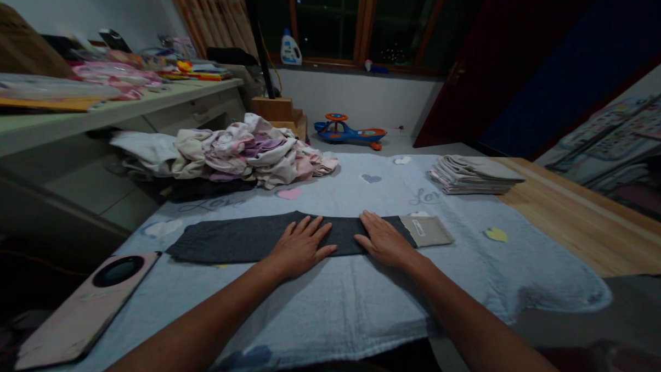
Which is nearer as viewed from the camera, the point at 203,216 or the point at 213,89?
the point at 203,216

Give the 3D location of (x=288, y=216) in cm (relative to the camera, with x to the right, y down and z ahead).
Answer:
(-10.3, 10.1, 43.8)

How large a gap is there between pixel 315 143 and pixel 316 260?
81.97 inches

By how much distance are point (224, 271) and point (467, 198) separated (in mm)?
633

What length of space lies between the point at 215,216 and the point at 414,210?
0.519m

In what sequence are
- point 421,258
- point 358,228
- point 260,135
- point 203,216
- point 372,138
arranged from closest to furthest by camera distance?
point 421,258 < point 358,228 < point 203,216 < point 260,135 < point 372,138

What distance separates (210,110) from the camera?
0.790m

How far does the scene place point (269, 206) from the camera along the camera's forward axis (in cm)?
47.7

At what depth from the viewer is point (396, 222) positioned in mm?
415

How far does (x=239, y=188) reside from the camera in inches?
20.37

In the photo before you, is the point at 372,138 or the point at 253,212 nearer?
the point at 253,212

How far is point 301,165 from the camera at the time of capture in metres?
0.547

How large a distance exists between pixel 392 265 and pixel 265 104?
1.032 meters

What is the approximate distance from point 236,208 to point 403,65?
2.515m

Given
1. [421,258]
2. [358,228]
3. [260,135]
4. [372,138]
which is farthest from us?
[372,138]

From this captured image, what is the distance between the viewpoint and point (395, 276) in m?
0.303

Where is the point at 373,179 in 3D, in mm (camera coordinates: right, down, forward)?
(155, -32, 595)

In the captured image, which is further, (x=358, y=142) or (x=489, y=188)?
(x=358, y=142)

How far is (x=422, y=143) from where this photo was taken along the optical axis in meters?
1.826

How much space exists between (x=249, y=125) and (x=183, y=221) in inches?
13.86

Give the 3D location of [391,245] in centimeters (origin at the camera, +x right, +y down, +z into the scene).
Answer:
(11.3, 14.7, 31.2)

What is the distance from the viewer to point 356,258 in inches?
13.97

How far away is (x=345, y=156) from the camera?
729mm
